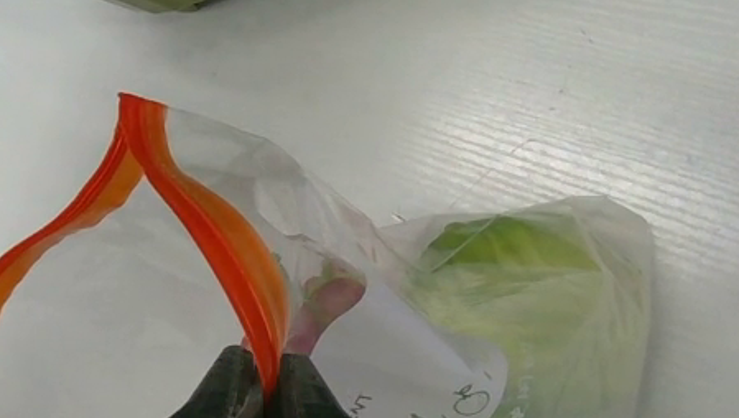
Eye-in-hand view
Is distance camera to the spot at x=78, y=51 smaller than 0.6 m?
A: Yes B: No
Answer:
A
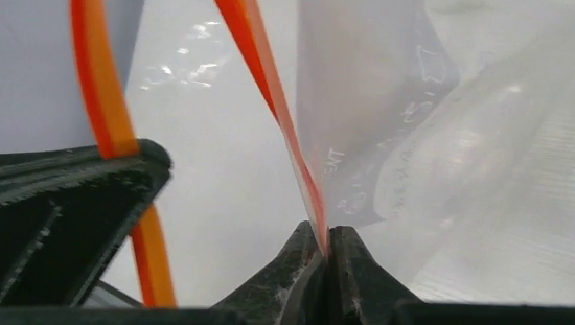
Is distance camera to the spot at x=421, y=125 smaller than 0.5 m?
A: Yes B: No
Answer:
A
